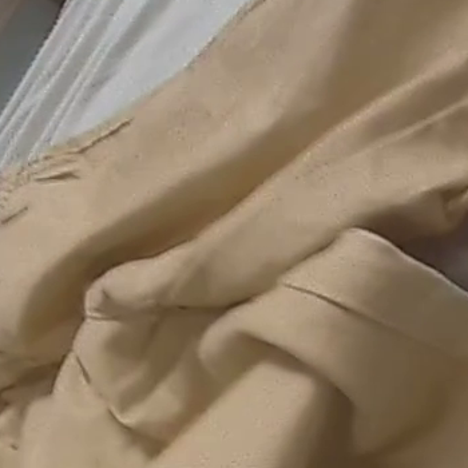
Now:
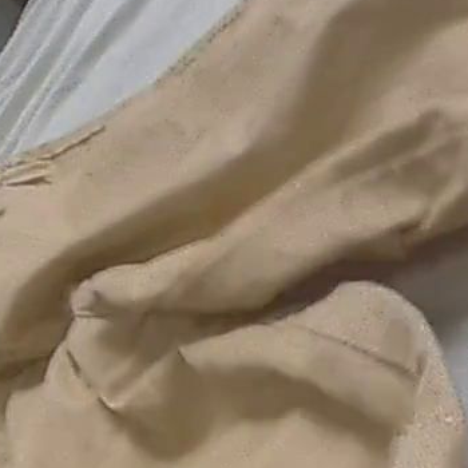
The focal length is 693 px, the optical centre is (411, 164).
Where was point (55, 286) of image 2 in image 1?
[71, 285]
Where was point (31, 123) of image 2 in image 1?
[64, 119]
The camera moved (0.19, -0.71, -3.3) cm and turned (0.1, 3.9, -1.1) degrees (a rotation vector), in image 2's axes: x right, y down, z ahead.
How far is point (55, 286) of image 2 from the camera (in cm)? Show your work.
Same point in image 1: (71, 285)
Lens distortion: too large to triangulate
Depth ≈ 27.6 cm
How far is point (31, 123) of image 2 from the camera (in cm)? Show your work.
Same point in image 1: (64, 119)
Lens distortion: too large to triangulate
Depth ≈ 64.6 cm
